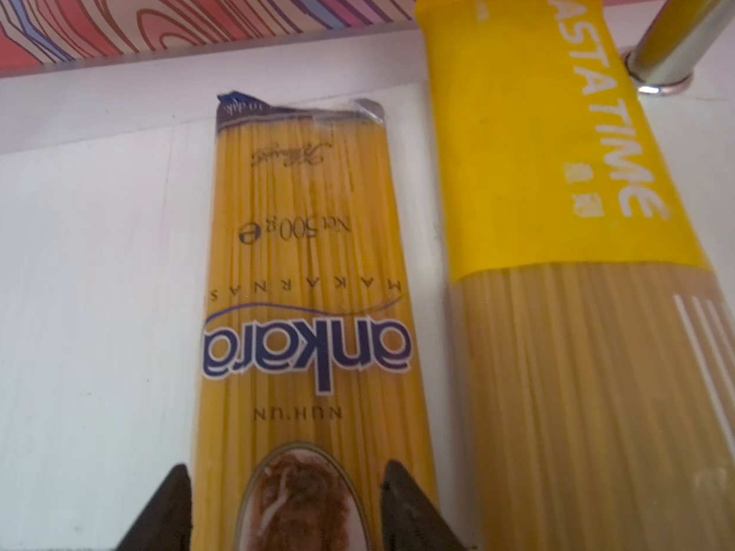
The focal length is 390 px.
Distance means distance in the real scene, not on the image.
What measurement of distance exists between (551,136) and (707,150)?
0.259 ft

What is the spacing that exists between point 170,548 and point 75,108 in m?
0.384

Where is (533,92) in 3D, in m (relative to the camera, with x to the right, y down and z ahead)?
(0.070, -0.075, 0.190)

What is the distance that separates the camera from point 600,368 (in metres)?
0.137

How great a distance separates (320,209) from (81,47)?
38.3cm

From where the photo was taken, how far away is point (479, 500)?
0.139 meters

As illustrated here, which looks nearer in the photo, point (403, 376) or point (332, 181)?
point (403, 376)

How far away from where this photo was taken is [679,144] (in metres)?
0.210

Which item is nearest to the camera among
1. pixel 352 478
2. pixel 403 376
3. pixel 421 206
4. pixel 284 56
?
pixel 352 478

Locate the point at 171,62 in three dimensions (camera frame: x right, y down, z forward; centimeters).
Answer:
(-18.7, -19.1, 34.0)

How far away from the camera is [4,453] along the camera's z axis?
14.3cm

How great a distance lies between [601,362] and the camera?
0.138 metres

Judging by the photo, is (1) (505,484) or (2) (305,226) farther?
(2) (305,226)

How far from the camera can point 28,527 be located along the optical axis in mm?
134

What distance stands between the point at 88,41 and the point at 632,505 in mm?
506

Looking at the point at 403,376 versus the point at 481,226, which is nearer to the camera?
the point at 403,376

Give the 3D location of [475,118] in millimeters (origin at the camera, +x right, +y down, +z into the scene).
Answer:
(47, -68, 193)

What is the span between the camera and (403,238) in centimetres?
19.8

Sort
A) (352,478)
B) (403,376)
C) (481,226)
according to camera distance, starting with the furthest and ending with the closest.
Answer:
1. (481,226)
2. (403,376)
3. (352,478)

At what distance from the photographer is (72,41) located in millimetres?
344

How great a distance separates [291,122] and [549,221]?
0.398 feet

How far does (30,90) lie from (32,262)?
25.9cm

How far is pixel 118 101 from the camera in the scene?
31.2cm
